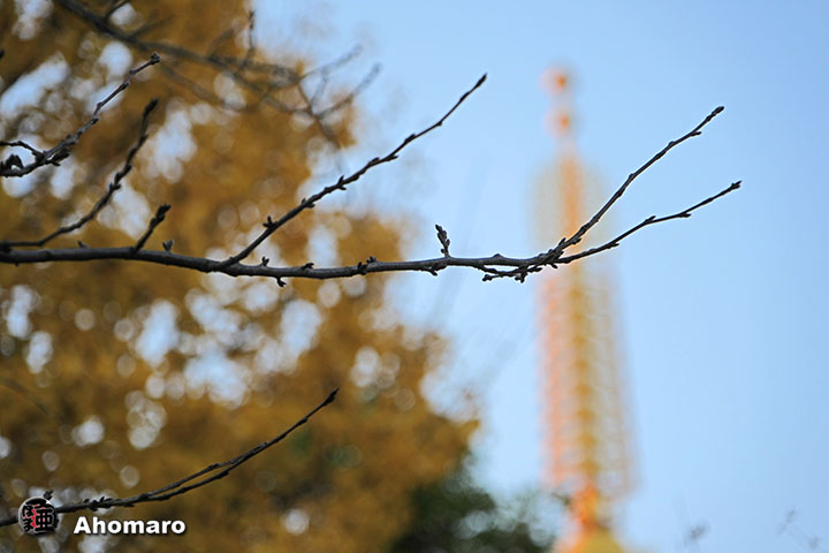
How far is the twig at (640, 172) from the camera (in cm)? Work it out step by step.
Edge pixels: (565, 247), (723, 106)
Physical size ≈ 20.9 cm
Size in pixels = √((723 − 565)² + (247 − 106)²) = 212 px
Focal length ≈ 3750 px
Distance = focal length × physical size ÷ size in pixels = 3750 × 20.9 ÷ 212 = 369.7 cm
